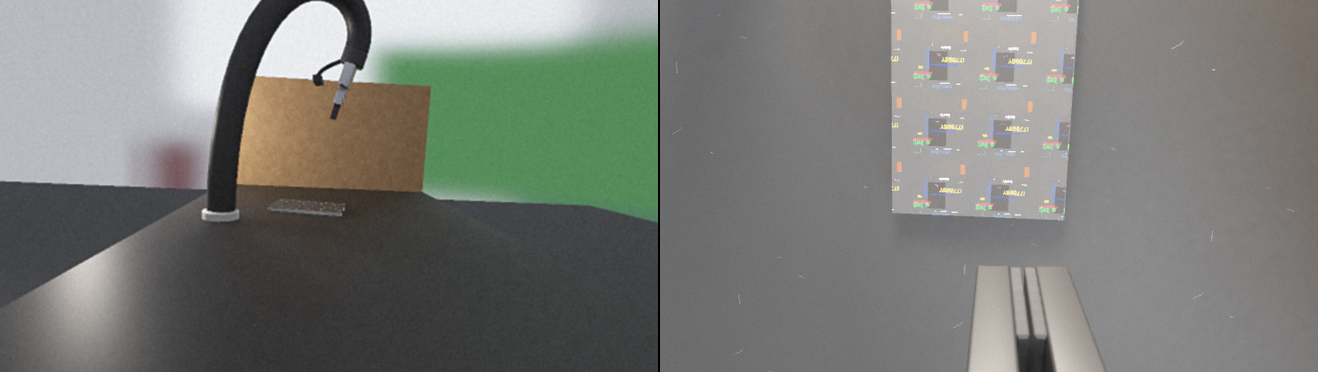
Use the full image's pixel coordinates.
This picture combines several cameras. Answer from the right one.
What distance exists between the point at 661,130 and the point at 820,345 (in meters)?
0.241

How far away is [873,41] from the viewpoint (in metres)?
0.348

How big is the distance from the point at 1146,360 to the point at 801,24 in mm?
422

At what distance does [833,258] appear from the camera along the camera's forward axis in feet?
1.265

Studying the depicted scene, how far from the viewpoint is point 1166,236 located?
0.374 meters

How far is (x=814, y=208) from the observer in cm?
37.7

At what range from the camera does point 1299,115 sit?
35.2 centimetres

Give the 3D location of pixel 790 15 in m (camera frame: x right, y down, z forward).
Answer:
(-0.165, -0.141, 0.346)

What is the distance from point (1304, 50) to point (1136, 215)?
0.598ft

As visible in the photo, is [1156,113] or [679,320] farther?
[679,320]

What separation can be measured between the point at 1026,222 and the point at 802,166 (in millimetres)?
202

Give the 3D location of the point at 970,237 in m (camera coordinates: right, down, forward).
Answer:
(-0.017, 0.046, 0.379)

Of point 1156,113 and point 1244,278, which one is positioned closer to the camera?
point 1156,113

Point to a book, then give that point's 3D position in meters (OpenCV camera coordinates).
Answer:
(982, 88), at (-0.006, -0.079, 0.342)

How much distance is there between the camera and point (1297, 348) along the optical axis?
391 millimetres

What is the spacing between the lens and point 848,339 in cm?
40.0

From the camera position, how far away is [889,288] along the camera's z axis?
1.278 feet
